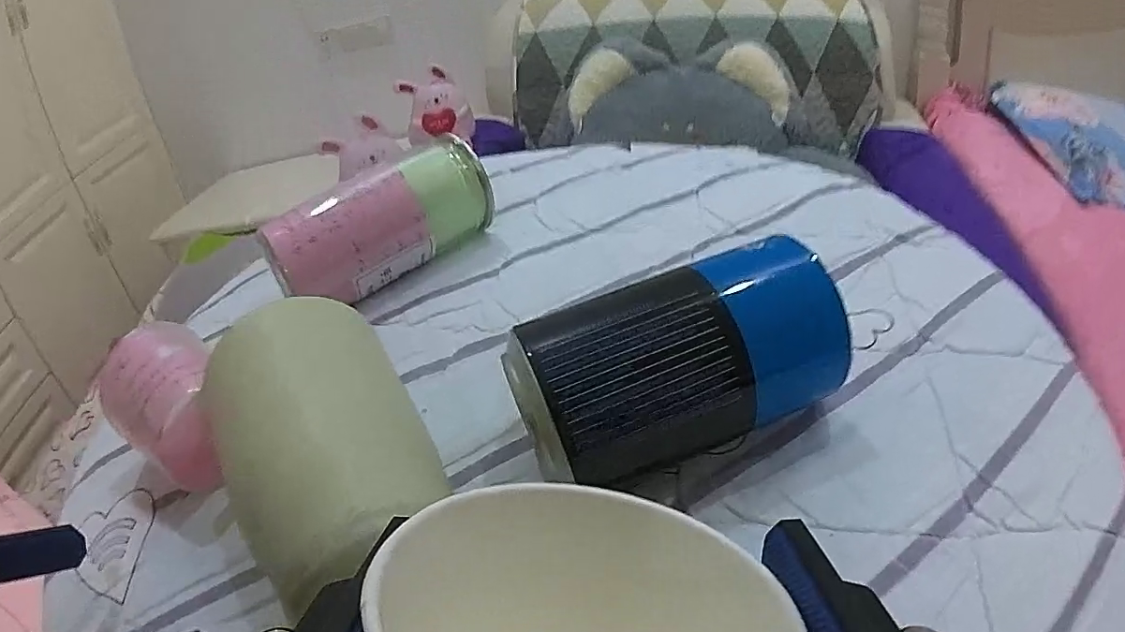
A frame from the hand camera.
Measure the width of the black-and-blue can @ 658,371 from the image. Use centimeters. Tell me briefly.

The estimated width of the black-and-blue can @ 658,371 is 6.0 cm.

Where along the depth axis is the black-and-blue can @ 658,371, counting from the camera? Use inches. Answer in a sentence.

Relative to the camera, the black-and-blue can @ 658,371 sits at a depth of 6.8 in.

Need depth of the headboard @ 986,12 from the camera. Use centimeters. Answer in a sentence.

From where the picture was taken, the headboard @ 986,12 is about 75.6 cm away.

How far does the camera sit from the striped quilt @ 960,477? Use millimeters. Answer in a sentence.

The estimated depth of the striped quilt @ 960,477 from the camera is 181 mm.

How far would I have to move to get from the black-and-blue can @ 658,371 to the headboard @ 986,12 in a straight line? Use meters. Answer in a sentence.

In the real scene, the black-and-blue can @ 658,371 and the headboard @ 986,12 are separated by 1.189 m, point to point.

